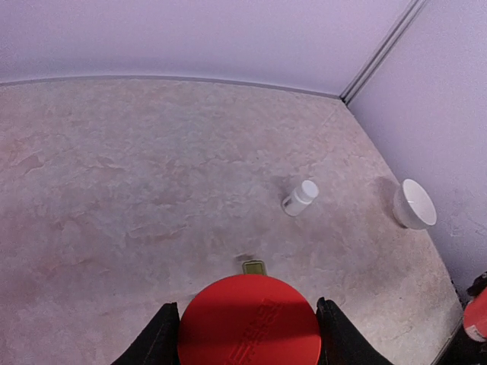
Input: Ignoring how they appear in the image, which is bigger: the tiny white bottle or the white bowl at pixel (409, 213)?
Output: white bowl
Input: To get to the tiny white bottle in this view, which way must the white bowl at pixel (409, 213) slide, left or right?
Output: left
